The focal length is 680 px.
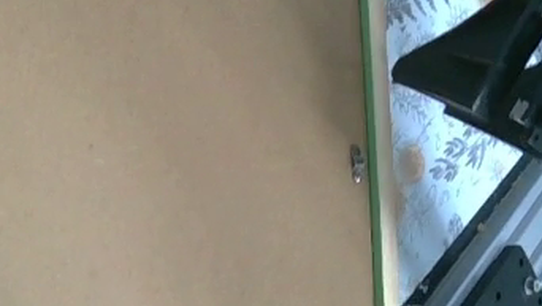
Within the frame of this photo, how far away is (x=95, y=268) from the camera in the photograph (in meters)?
0.32

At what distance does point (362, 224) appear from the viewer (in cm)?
44.9

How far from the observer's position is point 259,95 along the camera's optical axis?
0.41m

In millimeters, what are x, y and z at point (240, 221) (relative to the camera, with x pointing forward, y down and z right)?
(384, 39, -18)

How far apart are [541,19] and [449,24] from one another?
0.20 metres

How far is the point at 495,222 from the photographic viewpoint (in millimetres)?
550

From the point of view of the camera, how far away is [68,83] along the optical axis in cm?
33.1

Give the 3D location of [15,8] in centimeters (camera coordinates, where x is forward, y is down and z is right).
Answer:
(32.1, -6.8, -12.2)

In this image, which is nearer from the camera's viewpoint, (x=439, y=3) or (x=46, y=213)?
(x=46, y=213)

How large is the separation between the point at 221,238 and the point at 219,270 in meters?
0.02

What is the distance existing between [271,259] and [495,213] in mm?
236

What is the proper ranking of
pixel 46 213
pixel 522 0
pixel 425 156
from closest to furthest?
pixel 46 213 → pixel 522 0 → pixel 425 156

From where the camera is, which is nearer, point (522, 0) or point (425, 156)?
point (522, 0)

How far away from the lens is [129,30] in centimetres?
35.8

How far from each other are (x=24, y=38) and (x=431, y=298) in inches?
12.97

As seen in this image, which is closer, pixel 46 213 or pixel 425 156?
pixel 46 213

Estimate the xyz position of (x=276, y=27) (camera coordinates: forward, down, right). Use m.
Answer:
(0.428, -0.075, 0.002)

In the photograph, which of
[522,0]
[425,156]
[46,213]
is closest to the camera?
[46,213]

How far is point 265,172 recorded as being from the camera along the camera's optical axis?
0.40m

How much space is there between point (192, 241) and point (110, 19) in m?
0.12

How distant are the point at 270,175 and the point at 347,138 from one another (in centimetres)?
7.3

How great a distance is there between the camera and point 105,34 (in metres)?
0.35

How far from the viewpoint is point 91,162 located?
0.33 metres
